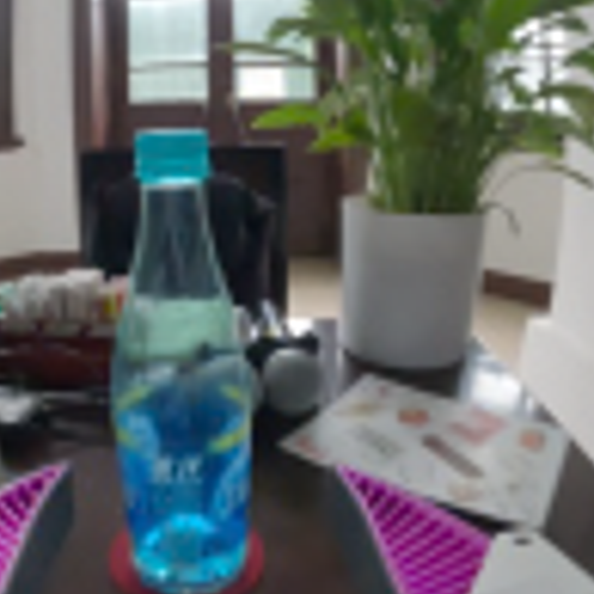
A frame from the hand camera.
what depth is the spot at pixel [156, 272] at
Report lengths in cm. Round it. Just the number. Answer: 21
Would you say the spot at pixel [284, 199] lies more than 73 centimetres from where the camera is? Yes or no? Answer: Yes.
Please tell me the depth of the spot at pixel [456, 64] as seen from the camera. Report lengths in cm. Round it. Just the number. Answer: 50
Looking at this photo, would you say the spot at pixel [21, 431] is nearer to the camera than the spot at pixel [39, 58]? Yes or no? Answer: Yes.
